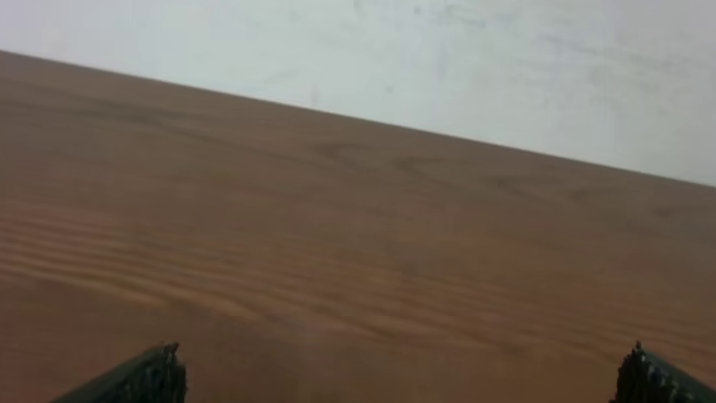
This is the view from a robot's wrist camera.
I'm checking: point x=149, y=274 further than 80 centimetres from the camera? no
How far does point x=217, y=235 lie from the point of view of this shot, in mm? approx. 384 millimetres
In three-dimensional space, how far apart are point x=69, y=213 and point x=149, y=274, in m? approx. 0.094 metres
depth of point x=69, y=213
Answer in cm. approx. 38.1 centimetres
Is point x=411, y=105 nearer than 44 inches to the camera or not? yes
